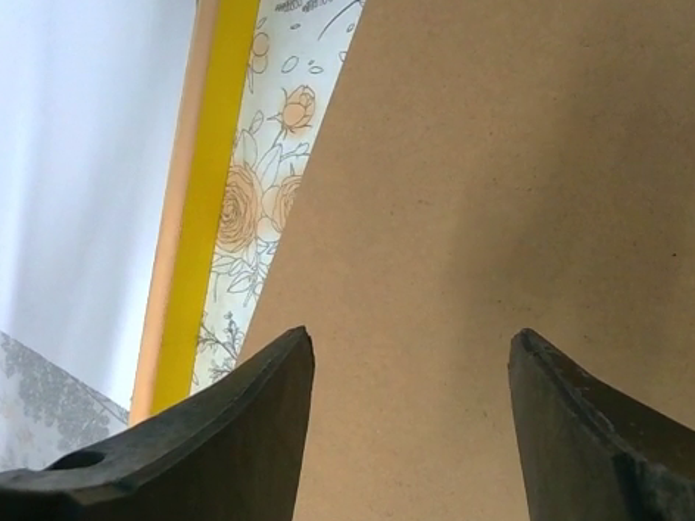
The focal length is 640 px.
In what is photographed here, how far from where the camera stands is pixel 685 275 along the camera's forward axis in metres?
0.164

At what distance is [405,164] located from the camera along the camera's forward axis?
22.5 cm

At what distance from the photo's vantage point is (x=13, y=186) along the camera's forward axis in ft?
1.381

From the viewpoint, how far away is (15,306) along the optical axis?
16.53 inches

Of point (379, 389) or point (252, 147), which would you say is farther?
point (252, 147)

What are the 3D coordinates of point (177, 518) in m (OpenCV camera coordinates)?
(-0.018, 0.027, 0.069)

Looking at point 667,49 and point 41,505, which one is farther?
point 667,49

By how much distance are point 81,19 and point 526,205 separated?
11.52 inches

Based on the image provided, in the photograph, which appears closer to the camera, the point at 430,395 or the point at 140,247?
the point at 430,395

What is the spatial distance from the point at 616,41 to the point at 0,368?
41.8 centimetres

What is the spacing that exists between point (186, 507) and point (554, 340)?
14.2 centimetres

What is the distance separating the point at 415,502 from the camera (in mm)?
220

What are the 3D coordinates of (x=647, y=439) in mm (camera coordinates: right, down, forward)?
(38, 23, 77)

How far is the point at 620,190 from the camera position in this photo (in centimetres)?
17.6

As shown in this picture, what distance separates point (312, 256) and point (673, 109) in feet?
0.459

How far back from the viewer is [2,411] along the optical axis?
1.416 ft

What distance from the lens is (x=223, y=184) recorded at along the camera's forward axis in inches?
11.40

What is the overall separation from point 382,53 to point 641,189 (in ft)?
0.353

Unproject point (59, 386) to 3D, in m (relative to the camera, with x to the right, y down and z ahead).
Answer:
(-0.165, 0.073, 0.385)

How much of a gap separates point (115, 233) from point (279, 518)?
26.4cm

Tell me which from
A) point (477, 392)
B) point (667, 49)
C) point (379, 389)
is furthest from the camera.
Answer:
point (379, 389)

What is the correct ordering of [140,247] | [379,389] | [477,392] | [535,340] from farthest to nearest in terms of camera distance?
[140,247]
[379,389]
[477,392]
[535,340]

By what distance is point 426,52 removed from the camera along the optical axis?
0.220m
